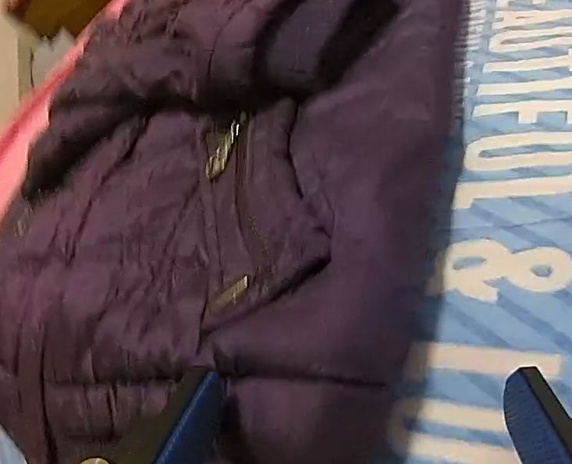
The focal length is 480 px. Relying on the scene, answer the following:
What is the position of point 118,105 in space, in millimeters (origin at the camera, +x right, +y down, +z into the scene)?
(-114, -84, 304)

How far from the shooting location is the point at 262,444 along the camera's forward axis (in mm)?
123

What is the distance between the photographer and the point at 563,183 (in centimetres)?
14.5

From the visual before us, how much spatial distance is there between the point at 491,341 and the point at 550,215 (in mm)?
47

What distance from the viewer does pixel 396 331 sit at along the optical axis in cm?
13.1

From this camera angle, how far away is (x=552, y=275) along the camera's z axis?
0.13 meters

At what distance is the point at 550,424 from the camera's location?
0.08 metres

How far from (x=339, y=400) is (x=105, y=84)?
27.6 centimetres

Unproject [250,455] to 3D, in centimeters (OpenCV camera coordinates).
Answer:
(-1.2, 6.2, 12.6)

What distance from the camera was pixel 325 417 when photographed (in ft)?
0.39

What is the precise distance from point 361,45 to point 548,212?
11.6 cm

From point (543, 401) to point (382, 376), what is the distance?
4.9 centimetres

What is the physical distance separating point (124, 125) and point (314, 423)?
248 mm

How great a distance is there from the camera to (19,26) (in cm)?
167.8

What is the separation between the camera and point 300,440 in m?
0.12

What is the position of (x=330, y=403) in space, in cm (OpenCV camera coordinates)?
(1.1, 4.4, 11.9)

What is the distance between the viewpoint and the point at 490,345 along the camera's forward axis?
13.2 centimetres
